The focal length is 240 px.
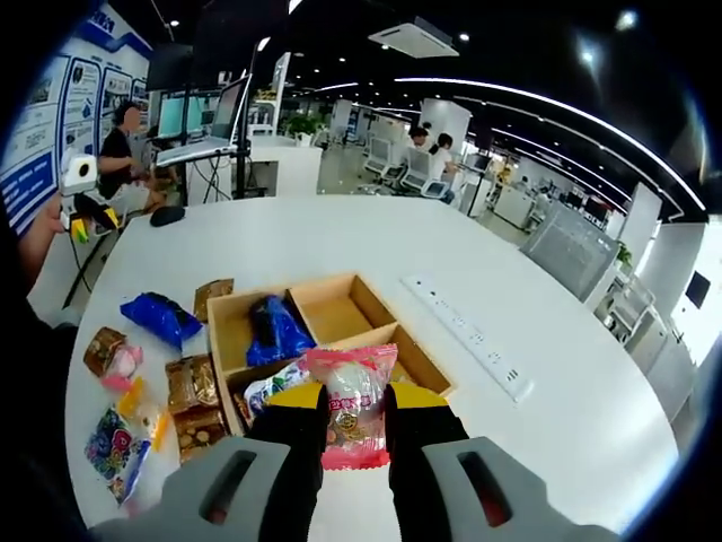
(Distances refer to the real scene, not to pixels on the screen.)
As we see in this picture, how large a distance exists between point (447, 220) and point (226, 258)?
2.310 feet

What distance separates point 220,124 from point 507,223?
5.198m

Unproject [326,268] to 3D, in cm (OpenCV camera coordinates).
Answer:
(-5.2, -1.3, 40.5)

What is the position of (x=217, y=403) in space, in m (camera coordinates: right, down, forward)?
(-0.131, 0.120, 0.171)

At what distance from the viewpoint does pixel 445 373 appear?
0.214 meters

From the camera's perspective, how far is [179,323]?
8.29 inches

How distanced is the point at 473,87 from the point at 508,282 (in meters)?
5.143

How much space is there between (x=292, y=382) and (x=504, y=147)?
6.458 metres

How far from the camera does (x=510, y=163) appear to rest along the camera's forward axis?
14.043ft

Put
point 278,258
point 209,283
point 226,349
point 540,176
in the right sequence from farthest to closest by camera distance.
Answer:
point 540,176 > point 278,258 > point 209,283 > point 226,349

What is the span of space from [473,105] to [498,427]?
6.047m

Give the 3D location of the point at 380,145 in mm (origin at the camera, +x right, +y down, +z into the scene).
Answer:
(338, -1838, 2981)

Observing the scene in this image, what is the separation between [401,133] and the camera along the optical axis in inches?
177.00

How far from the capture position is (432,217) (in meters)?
0.765

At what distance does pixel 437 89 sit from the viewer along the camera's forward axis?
3817 mm

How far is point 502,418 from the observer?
0.213m

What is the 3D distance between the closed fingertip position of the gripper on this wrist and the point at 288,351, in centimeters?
9.2

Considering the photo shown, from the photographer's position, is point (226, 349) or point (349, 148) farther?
point (349, 148)

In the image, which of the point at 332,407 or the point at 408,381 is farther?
the point at 408,381

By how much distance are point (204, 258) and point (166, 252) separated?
9.7cm

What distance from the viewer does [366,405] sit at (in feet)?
0.321

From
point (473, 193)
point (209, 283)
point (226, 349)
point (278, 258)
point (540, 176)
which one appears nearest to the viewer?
point (226, 349)

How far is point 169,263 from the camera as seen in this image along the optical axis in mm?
325

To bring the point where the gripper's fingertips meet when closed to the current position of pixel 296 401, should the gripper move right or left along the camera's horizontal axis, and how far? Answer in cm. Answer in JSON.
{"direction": "left", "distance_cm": 3.5}

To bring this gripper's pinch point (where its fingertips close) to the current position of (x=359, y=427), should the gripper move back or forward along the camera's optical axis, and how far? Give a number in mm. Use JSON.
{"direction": "back", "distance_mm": 35}

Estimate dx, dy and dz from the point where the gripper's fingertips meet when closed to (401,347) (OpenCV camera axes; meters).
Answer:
(0.040, 0.027, 0.135)
